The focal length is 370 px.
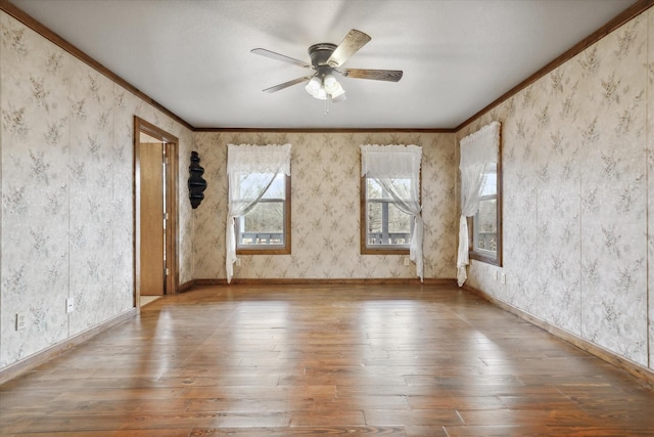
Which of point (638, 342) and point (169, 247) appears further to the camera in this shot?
point (169, 247)

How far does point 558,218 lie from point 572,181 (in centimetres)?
38

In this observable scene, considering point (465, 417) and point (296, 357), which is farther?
point (296, 357)

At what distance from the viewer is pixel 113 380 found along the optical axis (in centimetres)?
248

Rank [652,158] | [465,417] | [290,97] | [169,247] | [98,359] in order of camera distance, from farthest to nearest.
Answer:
[169,247], [290,97], [98,359], [652,158], [465,417]

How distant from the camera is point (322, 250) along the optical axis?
5973 millimetres

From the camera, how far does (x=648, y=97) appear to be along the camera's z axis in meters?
2.42

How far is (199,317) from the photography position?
4.04 meters

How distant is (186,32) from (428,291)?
14.6 feet

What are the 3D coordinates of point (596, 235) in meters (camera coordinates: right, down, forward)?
(2.10, 0.14, 2.87)

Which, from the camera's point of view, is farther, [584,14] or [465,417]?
[584,14]

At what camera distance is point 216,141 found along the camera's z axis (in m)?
6.00

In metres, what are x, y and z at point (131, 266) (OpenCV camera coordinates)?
(-2.18, 0.53, 4.09)

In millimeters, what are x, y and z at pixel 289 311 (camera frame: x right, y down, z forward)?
(-432, 1076, 4254)

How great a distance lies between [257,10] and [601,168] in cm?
281

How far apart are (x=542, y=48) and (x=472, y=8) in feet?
3.35

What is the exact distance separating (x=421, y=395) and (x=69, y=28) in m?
3.61

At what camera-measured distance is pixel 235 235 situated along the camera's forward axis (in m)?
6.01

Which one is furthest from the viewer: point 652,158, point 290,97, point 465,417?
point 290,97

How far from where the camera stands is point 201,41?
9.78 feet

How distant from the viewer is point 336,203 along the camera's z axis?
5980mm

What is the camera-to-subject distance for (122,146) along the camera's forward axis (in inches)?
155

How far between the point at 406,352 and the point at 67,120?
11.1 ft
